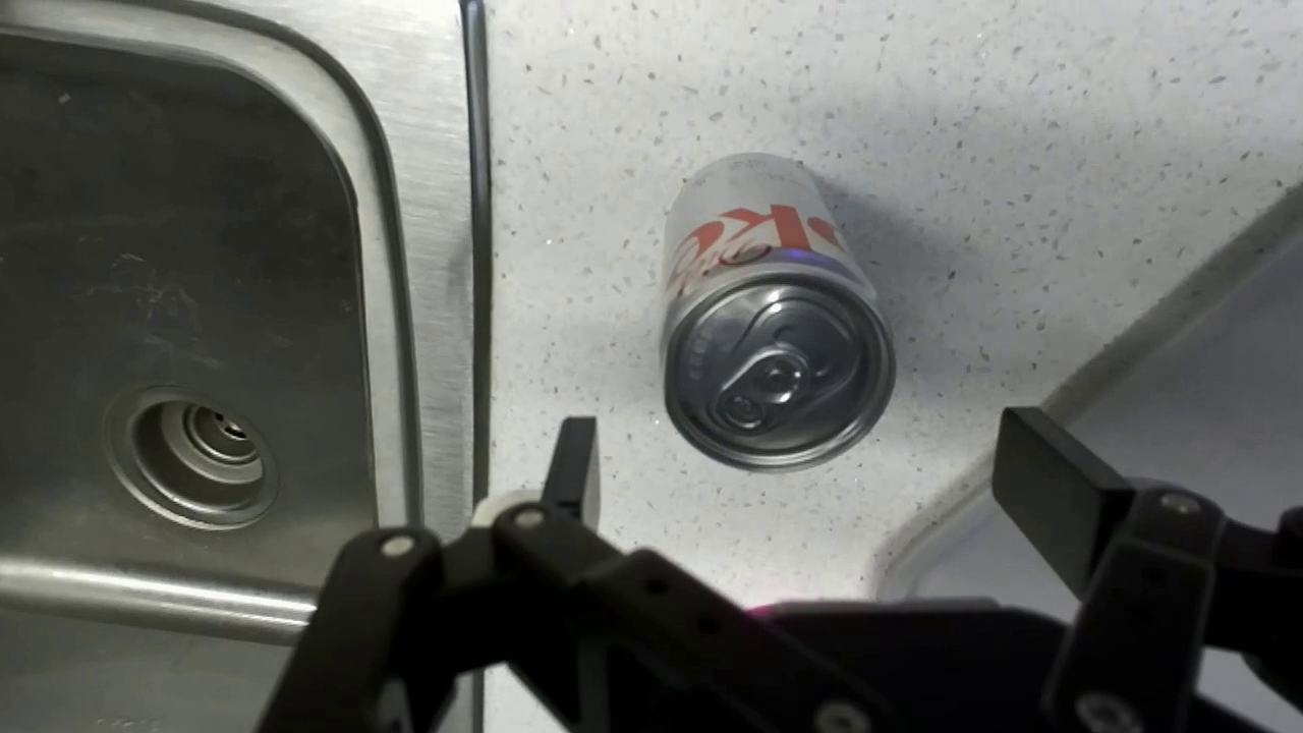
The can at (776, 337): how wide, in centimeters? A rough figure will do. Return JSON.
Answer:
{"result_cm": 5}
